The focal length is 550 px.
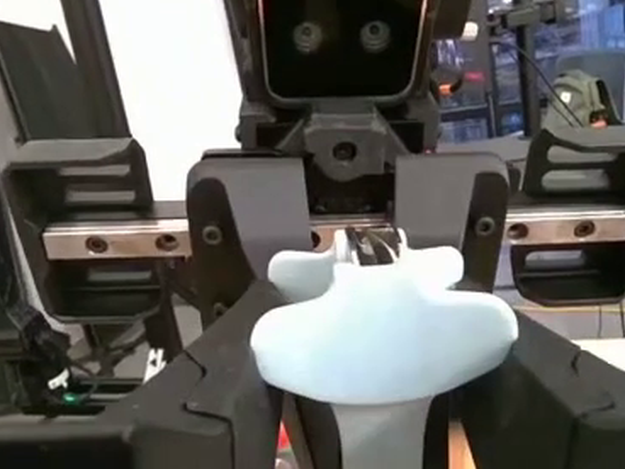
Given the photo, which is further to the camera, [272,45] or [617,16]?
[617,16]

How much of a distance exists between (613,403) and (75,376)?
3.168ft

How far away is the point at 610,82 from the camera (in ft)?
10.241

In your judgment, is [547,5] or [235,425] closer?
[235,425]

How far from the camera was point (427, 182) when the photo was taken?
0.447ft

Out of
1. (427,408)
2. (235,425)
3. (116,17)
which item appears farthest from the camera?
(116,17)

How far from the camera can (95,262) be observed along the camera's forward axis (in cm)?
16.7

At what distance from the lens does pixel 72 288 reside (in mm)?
170

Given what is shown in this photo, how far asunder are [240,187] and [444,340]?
73 millimetres

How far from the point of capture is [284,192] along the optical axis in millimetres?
136

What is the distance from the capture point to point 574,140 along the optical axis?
0.149m

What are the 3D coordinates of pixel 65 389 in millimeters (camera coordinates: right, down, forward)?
(-390, 245, 877)

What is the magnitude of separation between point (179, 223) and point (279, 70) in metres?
0.052

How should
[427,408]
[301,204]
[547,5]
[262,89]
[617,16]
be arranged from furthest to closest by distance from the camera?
[617,16] > [547,5] > [262,89] > [301,204] > [427,408]

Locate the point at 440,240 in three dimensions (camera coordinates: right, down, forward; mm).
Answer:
(32, 1, 135)

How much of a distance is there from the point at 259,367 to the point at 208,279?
7.3cm

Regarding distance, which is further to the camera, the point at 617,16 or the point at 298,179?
the point at 617,16

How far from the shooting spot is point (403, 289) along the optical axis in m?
0.077

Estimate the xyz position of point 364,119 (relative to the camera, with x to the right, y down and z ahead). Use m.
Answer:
(0.014, -0.031, 0.148)

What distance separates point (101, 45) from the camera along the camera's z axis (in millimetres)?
656

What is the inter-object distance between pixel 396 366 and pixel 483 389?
0.052 feet

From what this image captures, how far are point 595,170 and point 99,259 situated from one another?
0.498ft

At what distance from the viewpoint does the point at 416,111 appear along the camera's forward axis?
161 mm
